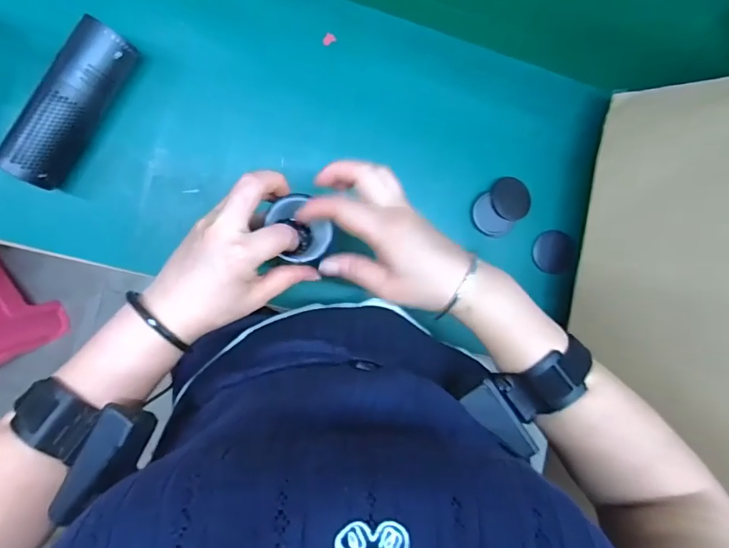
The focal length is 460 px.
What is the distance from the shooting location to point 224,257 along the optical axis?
30.7cm

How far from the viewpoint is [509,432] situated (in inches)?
13.34

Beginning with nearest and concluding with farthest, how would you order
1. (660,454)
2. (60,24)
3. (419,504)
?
(419,504)
(660,454)
(60,24)

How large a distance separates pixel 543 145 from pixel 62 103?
490 millimetres

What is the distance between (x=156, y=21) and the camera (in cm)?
47.6

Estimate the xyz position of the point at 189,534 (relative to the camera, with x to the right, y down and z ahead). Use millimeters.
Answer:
(-60, 89, 163)

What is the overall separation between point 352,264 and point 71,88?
0.316m

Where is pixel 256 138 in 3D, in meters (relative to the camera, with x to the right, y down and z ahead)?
(-0.120, -0.150, 0.507)

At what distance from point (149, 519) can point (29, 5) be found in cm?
53.6

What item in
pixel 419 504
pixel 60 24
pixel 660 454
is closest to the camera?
pixel 419 504

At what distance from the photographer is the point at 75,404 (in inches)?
11.42

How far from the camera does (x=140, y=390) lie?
31.3 centimetres

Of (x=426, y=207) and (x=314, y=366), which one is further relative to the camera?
(x=426, y=207)

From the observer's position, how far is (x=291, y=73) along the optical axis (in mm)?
501

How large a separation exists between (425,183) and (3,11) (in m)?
0.471

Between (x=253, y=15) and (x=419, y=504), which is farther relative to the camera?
(x=253, y=15)

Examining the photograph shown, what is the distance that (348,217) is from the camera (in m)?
0.327

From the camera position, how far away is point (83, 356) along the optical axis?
12.17 inches

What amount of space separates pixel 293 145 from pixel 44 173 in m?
0.245

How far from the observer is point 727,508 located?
0.303m

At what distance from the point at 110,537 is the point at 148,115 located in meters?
0.432

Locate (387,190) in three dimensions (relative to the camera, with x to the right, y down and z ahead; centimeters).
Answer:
(1.7, -6.1, 33.8)

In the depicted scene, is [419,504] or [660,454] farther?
[660,454]
